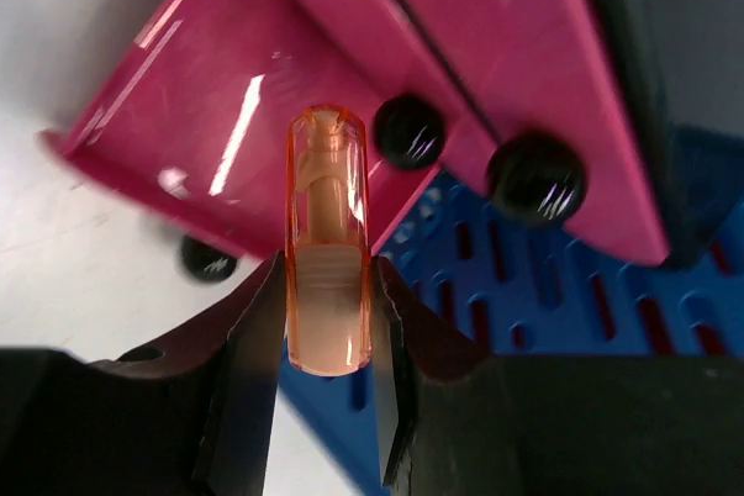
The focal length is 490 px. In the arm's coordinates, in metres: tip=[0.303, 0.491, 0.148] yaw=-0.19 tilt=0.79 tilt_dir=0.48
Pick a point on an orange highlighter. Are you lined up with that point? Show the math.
Orange highlighter: pixel (326, 262)
Where the gripper would land if lowered vertically: (329, 260)
Error right in the picture ≈ -0.006 m
Error up in the picture ≈ 0.005 m
Picture right, in the arm's axes = (cos(yaw), sin(yaw)) = (cos(-0.19), sin(-0.19)) = (0.982, -0.189)
Picture up, in the arm's axes = (-sin(yaw), cos(yaw)) = (0.189, 0.982)
Move = error right · picture right + error up · picture up = -0.006 · (0.982, -0.189) + 0.005 · (0.189, 0.982) = (-0.005, 0.006) m
New position = tip + move = (0.303, 0.491) + (-0.005, 0.006) = (0.298, 0.497) m
Distance to move = √((-0.005)² + 0.006²) = 0.008 m
Lined up (within 0.02 m)? 0.008 < 0.02, so yes
